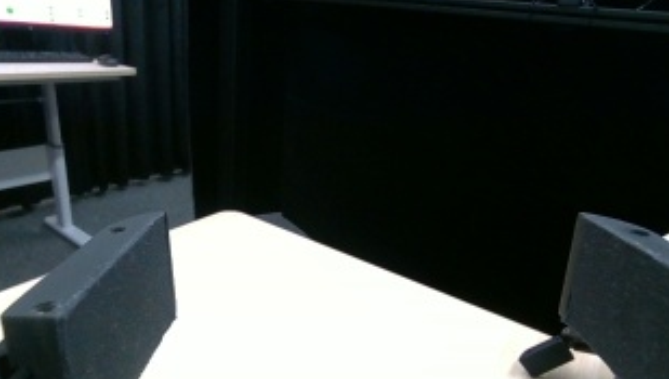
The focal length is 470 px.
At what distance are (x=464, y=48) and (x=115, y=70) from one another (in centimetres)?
119.3

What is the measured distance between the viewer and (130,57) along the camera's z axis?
7.746ft

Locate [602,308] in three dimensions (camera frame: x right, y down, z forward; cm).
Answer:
(5.1, 2.3, 8.9)

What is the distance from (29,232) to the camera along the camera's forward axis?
199.2 centimetres

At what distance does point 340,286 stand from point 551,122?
86.0cm

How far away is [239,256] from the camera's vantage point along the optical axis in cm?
55.6

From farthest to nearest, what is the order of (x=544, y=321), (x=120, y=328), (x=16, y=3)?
(x=16, y=3) > (x=544, y=321) > (x=120, y=328)

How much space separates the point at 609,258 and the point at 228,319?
40.1 centimetres

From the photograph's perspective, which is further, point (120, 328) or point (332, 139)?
point (332, 139)

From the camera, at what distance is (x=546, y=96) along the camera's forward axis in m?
1.144

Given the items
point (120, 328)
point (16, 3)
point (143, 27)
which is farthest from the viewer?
point (143, 27)

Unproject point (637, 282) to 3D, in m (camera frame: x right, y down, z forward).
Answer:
(0.052, 0.016, 0.081)

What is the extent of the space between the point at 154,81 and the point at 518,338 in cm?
247.8

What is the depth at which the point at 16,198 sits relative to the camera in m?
2.175

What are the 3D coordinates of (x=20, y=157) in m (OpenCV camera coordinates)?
(-1.260, -0.130, 1.857)

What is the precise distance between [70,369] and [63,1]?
2115 millimetres

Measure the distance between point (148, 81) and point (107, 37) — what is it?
37.5 cm

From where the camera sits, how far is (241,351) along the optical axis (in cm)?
40.1

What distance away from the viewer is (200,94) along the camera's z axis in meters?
1.663

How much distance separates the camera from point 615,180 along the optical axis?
108.1 centimetres

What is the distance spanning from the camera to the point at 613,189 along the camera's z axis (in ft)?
3.566

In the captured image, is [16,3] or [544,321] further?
[16,3]
